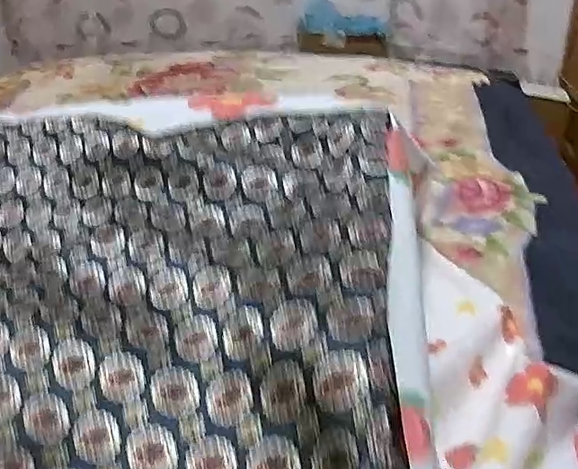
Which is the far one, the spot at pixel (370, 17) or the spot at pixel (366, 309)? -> the spot at pixel (370, 17)
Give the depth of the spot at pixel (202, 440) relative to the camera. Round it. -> about 17 cm
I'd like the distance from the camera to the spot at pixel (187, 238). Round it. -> about 25 cm
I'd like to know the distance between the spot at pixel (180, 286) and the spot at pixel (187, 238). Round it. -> about 3 cm
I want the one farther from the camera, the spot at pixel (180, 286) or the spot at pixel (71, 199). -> the spot at pixel (71, 199)
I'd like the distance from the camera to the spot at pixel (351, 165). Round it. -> about 28 cm
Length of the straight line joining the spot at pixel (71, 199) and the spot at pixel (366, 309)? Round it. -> about 17 cm
